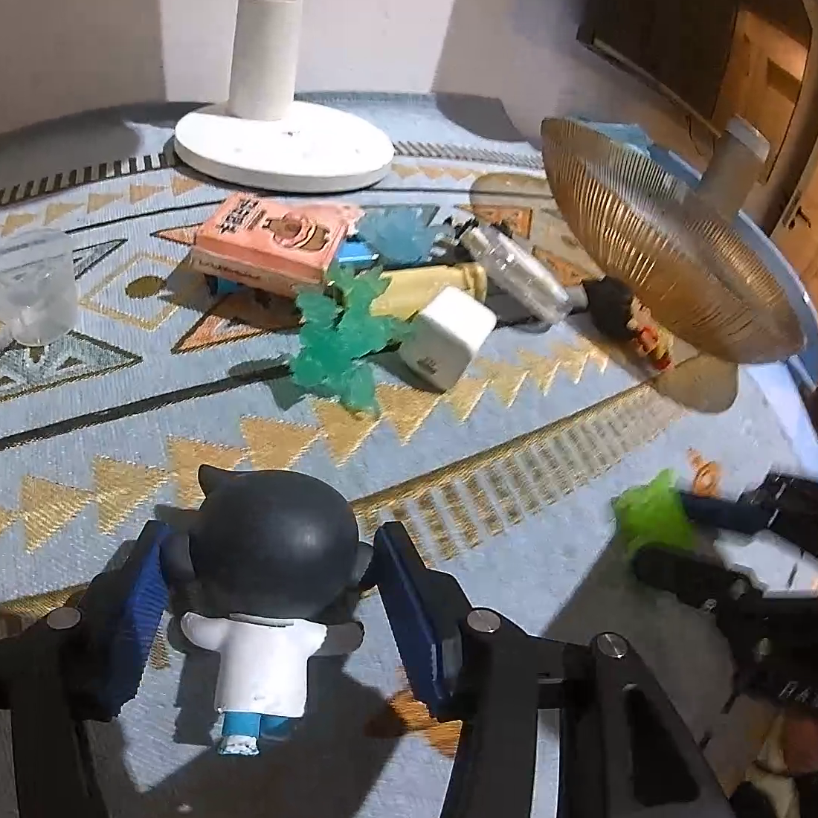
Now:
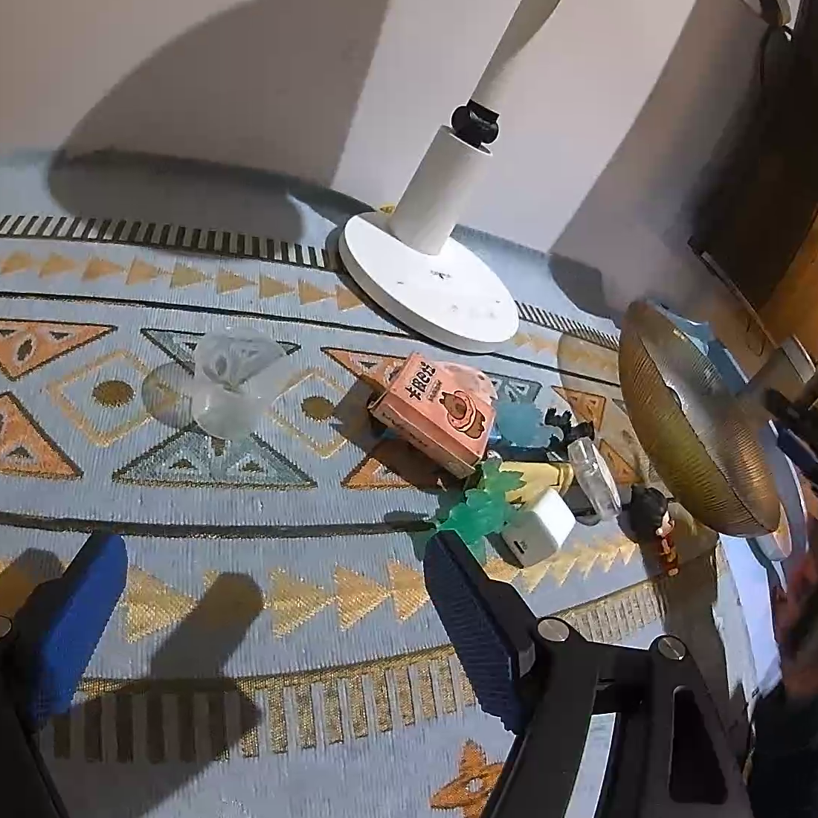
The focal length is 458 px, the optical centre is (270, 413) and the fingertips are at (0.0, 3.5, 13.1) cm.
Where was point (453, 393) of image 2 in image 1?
[282, 217]
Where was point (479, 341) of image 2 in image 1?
[341, 177]
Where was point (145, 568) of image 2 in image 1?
out of view
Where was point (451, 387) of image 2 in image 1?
[281, 212]
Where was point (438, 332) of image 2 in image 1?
[288, 181]
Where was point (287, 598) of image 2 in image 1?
[112, 486]
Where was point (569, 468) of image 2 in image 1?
[476, 266]
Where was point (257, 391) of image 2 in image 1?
[78, 293]
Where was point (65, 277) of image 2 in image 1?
out of view
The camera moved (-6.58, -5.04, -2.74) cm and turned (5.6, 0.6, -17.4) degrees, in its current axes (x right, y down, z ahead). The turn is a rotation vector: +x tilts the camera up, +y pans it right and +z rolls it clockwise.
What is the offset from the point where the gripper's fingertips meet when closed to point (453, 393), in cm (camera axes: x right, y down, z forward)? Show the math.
Same point in image 1: (282, 217)
Lens distortion: small
Without the rotation = (282, 217) rotated by (-5.6, -0.6, 17.4) degrees = (326, 279)
Parallax in x = 326 − 453 = -127 px
Pixels from centre = 326 − 270 = 56 px
Depth = (focal length × move right − pixels from centre × move ahead) ÷ parallax = (458 × (-6.58) − 56 × (-2.74)) ÷ (-127) = (-3013.64 − (-153.44)) ÷ (-127) = -2860.2 ÷ (-127) = 22.5 cm
Right of the camera ≈ 9.5 cm
Down from the camera ≈ -1.0 cm
Offset = (right, down, depth) − fingertips = (9.5, -1.0, 22.5) − (0.0, 3.5, 13.1) = (9.5, -4.5, 9.4) cm
Is that point where the fingertips would close? no
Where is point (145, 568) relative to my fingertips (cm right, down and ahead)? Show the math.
Same point in image 1: out of view, so can't triangulate
Estimated depth ≈ 15.8 cm
Right of the camera ≈ -4.6 cm
Down from the camera ≈ 5.7 cm
Offset = (right, down, depth) − fingertips = (-4.6, 5.7, 15.8) − (0.0, 3.5, 13.1) = (-4.6, 2.2, 2.7) cm
Is that point where the fingertips would close? no
